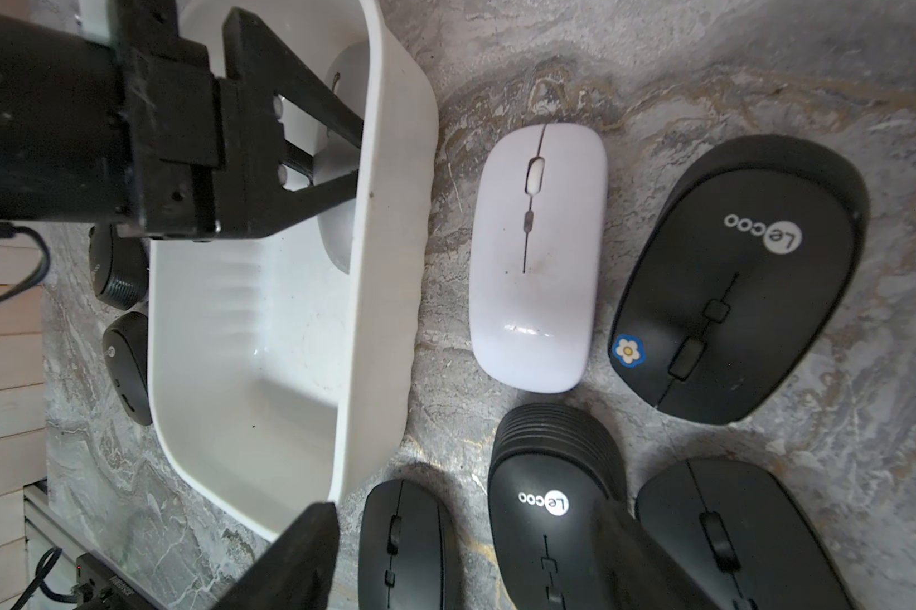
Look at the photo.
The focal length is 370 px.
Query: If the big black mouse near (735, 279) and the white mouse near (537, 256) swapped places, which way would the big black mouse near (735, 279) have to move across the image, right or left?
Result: left
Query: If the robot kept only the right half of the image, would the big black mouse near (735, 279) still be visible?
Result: yes
